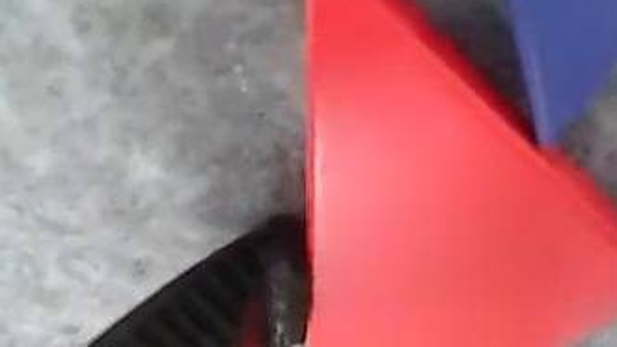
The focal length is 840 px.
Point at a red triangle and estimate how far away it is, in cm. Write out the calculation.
Position in the image: (470, 252)
Edges: (310, 201), (606, 199)
Size in the image = sqrt((606 - 310)**2 + (201 - 199)**2) = 296 px
Physical size ~ 3.8 cm
Depth = focal length * physical size / size in the image = 840 * 3.8 / 296 = 10.8 cm
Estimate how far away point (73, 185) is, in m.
0.110
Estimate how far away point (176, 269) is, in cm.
12.0
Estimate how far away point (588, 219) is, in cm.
10.4
